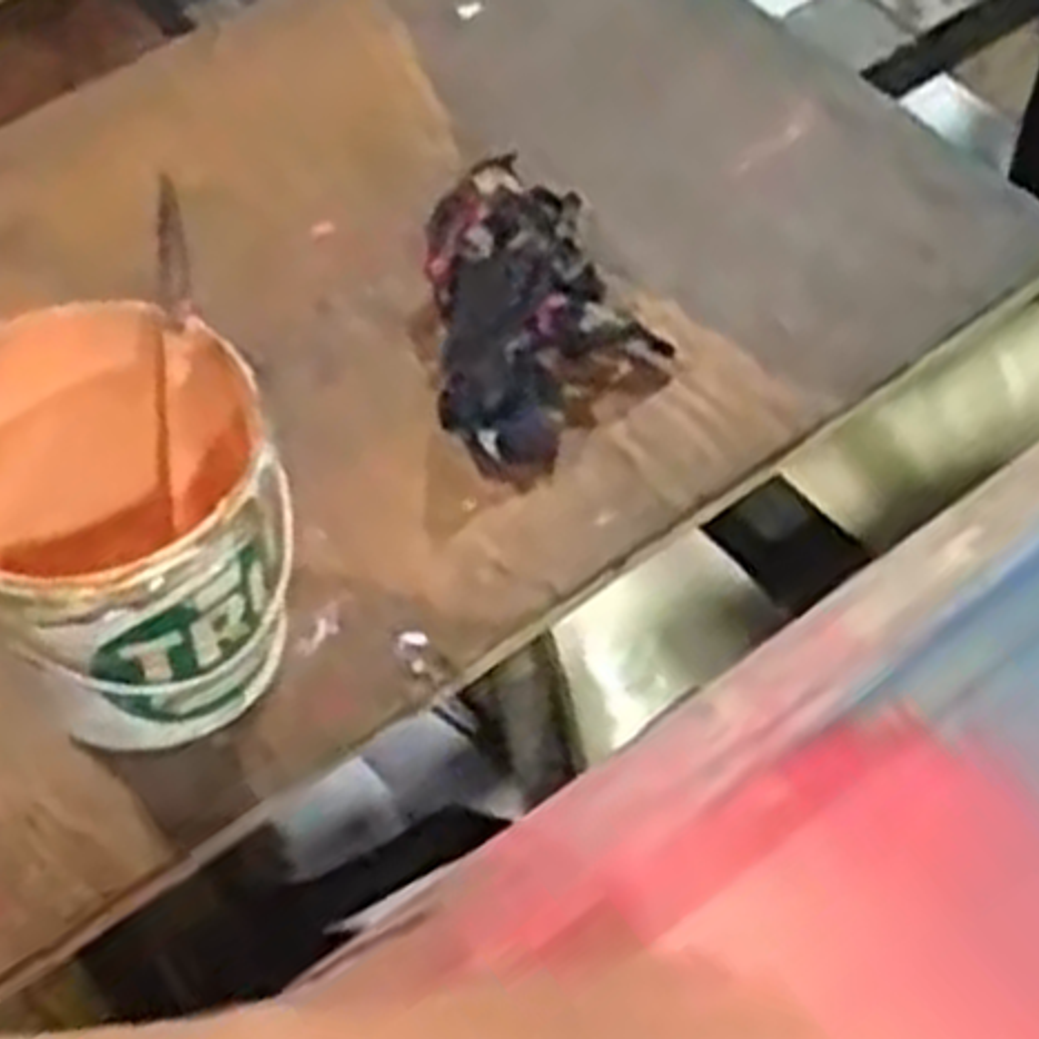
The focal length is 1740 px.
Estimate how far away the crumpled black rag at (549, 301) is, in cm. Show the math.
Edge pixels: (447, 191), (594, 424)
True size ≈ 12.1 cm
Size in pixels = √((594 − 447)² + (424 − 191)²) = 275 px
Depth = focal length × true size / size in pixels = 1740 × 12.1 / 275 = 76.6 cm
